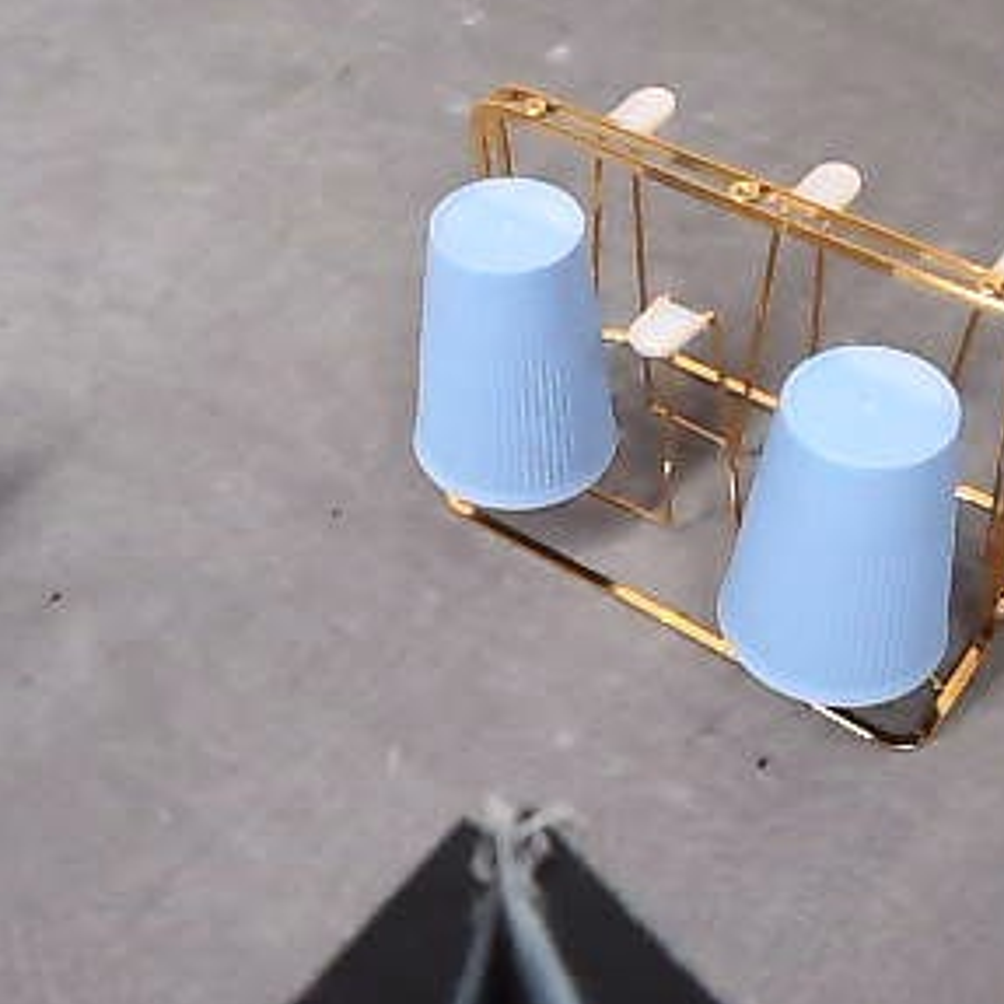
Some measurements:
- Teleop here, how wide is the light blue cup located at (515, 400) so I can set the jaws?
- 6.3 centimetres
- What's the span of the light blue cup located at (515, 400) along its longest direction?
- Best guess, 11.9 centimetres.
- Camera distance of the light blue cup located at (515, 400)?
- Approximately 54.9 centimetres.
